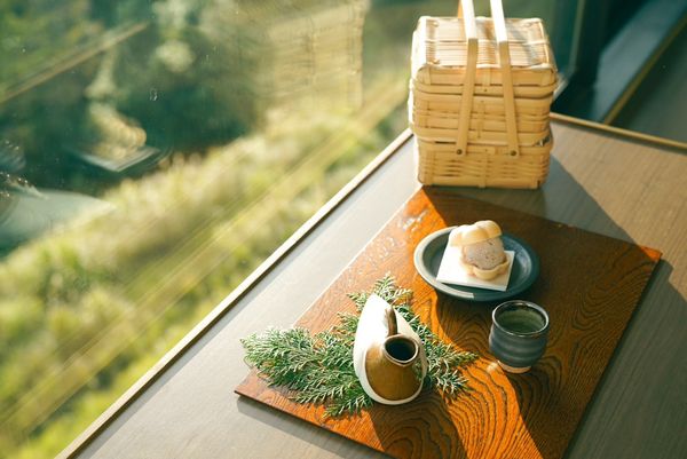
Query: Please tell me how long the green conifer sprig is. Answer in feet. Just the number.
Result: 0.8
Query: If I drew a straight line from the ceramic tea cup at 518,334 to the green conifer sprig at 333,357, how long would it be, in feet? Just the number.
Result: 0.7
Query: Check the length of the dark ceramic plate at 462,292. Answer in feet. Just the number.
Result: 0.5
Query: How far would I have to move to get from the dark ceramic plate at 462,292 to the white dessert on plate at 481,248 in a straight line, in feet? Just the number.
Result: 0.2
